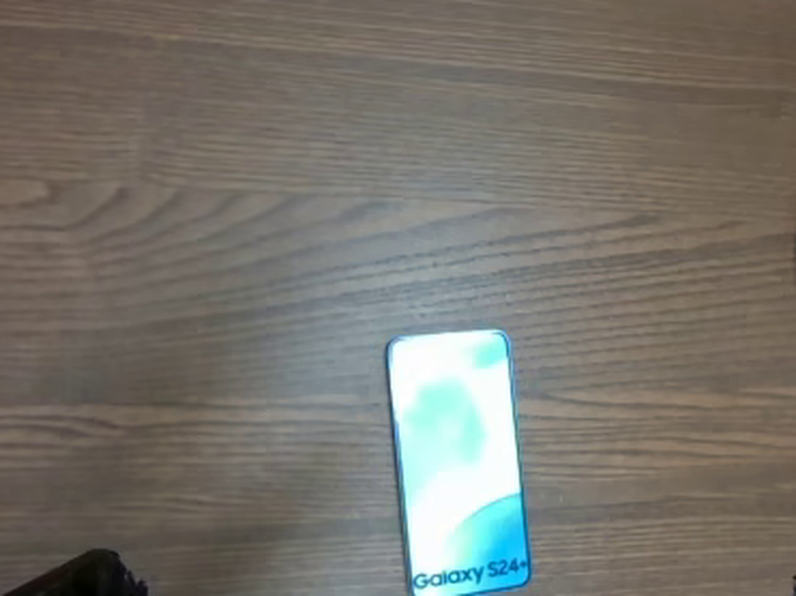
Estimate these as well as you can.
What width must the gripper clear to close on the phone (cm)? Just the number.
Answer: 7.5
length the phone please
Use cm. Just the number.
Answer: 15.8
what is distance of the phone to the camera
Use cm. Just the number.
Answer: 42.4
